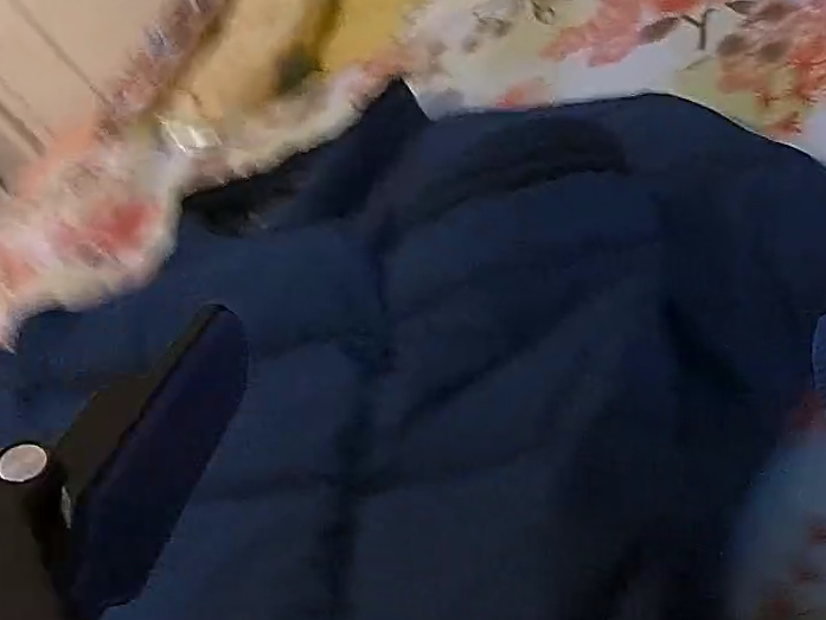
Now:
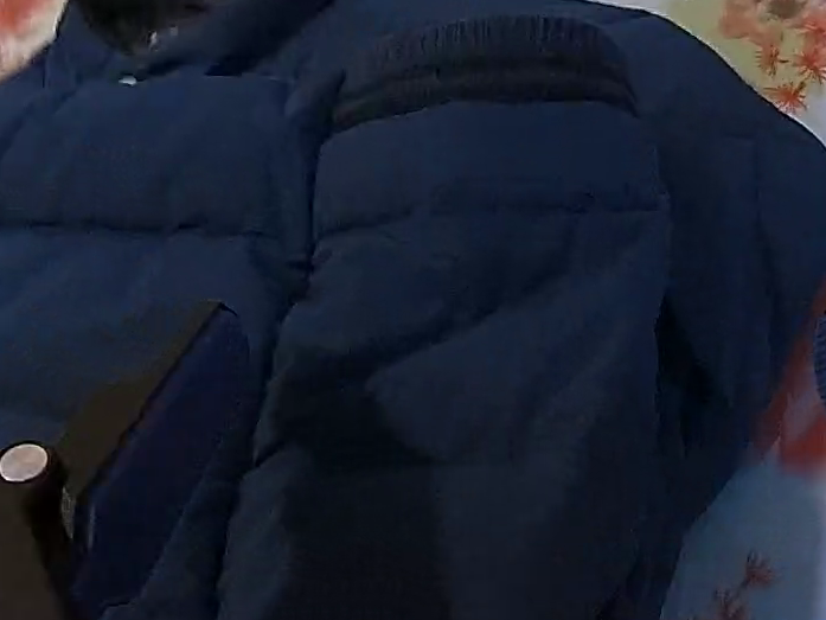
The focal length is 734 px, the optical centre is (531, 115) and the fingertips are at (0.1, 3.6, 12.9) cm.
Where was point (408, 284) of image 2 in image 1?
[458, 342]
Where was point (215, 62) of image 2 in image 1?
[302, 223]
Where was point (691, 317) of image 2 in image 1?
[707, 329]
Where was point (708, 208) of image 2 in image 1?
[711, 240]
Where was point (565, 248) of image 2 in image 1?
[580, 294]
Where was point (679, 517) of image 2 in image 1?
[728, 491]
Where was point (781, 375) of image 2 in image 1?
[803, 362]
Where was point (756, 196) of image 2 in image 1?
[754, 217]
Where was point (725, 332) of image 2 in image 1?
[741, 336]
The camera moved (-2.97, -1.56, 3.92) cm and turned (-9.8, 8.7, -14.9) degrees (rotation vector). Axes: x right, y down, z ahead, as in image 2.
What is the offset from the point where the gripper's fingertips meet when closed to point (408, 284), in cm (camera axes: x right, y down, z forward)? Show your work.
In image 1: (458, 342)
Lens distortion: small
Without the rotation = (458, 342) rotated by (9.8, -8.7, 14.9) degrees = (308, 176)
Parallax in y = 176 − 284 = -108 px
Pixels from centre = 176 − 115 = 61 px
Depth = (focal length × move down − pixels from centre × move ahead) ÷ parallax = (734 × (-1.56) − 61 × 3.92) ÷ (-108) = (-1145.04 − 239.12) ÷ (-108) = -1384.16 ÷ (-108) = 12.8 cm
Right of the camera = (x − centre x) × depth ÷ focal length = (408 − 531) × 12.8 ÷ 734 = -2.1 cm
Down from the camera = (y − centre y) × depth ÷ focal length = (284 − 115) × 12.8 ÷ 734 = 2.9 cm
Offset = (right, down, depth) − fingertips = (-2.1, 2.9, 12.8) − (0.1, 3.6, 12.9) = (-2.2, -0.7, -0.1) cm
Between the fingers? maybe
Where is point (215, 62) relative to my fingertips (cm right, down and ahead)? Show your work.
In image 1: (302, 223)
Lens distortion: too large to triangulate
Depth by eye ≈ 28.3 cm
Right of the camera ≈ -13.1 cm
Down from the camera ≈ -2.2 cm
Offset = (right, down, depth) − fingertips = (-13.1, -2.2, 28.3) − (0.1, 3.6, 12.9) = (-13.2, -5.8, 15.4) cm
Between the fingers? no
